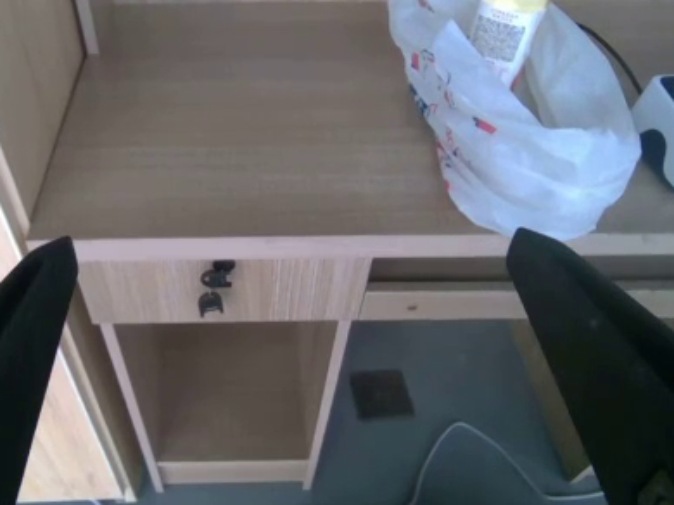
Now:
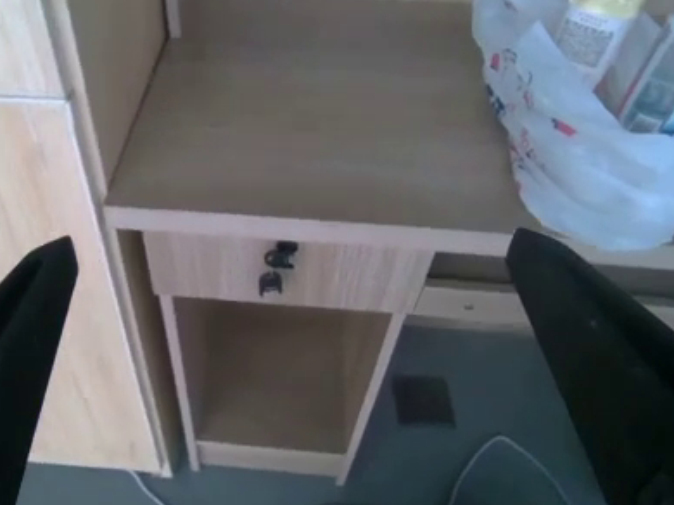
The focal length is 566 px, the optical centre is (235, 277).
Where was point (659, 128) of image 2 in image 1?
[574, 121]
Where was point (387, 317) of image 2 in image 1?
[334, 324]
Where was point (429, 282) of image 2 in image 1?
[371, 287]
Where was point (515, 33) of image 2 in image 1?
[431, 33]
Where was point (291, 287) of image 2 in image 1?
[232, 305]
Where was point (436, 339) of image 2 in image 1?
[386, 333]
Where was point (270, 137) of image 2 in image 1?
[197, 153]
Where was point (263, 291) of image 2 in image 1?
[204, 311]
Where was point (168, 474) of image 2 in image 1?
[132, 499]
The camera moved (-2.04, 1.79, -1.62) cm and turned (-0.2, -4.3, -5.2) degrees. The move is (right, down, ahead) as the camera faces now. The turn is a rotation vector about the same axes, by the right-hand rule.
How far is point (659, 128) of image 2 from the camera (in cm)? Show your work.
In image 1: (574, 121)
Lens distortion: too large to triangulate
Depth ≈ 49.8 cm
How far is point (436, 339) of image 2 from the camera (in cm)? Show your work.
In image 1: (386, 333)
Lens distortion: small
With the camera's turn undone = (386, 333) rotated by (0.2, 4.3, 5.2) degrees = (427, 348)
Shift in x = 427 - 436 = -9 px, too small to triangulate
Depth ≈ 126.7 cm
